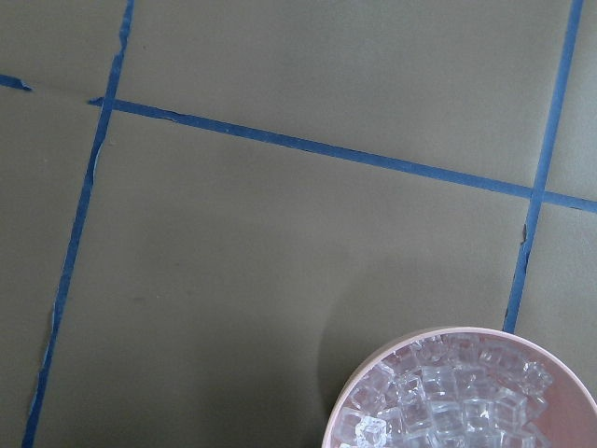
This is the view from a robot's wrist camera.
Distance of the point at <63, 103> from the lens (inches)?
15.9
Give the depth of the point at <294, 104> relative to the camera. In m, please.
0.399
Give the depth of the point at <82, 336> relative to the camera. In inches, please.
15.7
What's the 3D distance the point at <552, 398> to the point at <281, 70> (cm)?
35.6
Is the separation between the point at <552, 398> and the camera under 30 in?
yes
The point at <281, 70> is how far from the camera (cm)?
40.0
